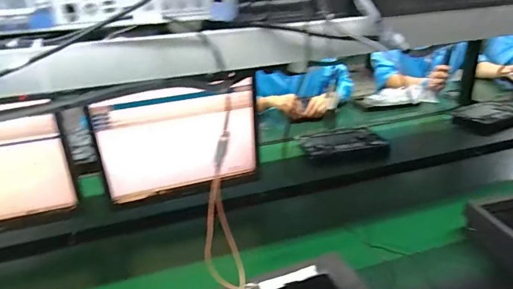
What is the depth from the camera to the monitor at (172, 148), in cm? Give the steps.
Opposite edges: (98, 153), (254, 117)
Physical span across the line of sight ≈ 35.7 cm
Apparent span = √((254 − 98)² + (153 − 117)²) = 160 px
Focal length ≈ 380 px
Depth = focal length × physical span / apparent span = 380 × 35.7 / 160 = 84.8 cm
